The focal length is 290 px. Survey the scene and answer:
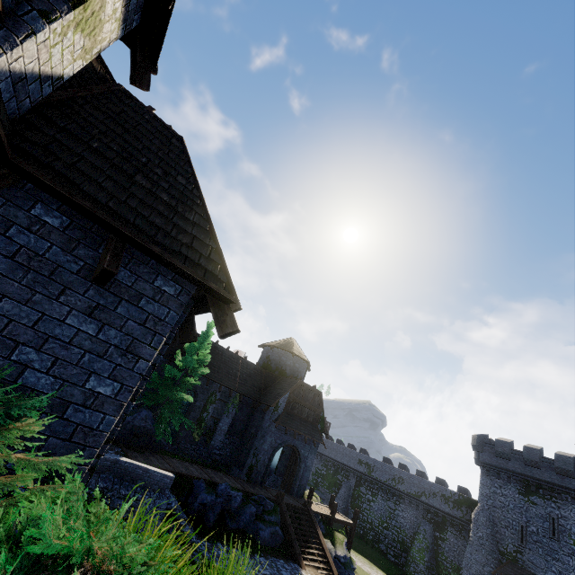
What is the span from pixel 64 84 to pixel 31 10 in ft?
6.14

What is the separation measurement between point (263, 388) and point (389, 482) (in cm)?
2854

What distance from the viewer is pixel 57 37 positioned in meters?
3.04

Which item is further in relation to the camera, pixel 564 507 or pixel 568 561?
pixel 564 507

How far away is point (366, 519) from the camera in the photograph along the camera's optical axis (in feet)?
138

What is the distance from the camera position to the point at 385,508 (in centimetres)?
4084

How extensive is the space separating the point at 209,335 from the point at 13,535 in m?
21.0

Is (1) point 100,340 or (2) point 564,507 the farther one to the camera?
(2) point 564,507

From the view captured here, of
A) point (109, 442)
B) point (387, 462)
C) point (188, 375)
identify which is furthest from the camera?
point (387, 462)

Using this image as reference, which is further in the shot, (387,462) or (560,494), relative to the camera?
(387,462)

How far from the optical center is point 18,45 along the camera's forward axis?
2.69m

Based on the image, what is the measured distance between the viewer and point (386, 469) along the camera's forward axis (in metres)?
43.2

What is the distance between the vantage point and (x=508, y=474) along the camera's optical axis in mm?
30750

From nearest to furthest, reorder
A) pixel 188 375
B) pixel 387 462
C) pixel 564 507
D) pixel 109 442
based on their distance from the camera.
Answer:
1. pixel 109 442
2. pixel 188 375
3. pixel 564 507
4. pixel 387 462

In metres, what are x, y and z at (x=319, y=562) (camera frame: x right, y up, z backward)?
(2.10, -18.15, -18.95)

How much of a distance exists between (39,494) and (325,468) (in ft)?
193

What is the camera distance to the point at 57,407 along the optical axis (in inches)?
130

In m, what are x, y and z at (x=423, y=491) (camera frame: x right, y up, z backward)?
(18.08, -27.15, -38.19)

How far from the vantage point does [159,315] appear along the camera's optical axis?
13.4 feet

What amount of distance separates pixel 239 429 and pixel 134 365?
25503mm

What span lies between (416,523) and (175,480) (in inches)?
1420

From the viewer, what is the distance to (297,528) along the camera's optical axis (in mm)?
20281

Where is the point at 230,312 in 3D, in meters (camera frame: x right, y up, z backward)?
(-0.81, -0.35, -4.11)
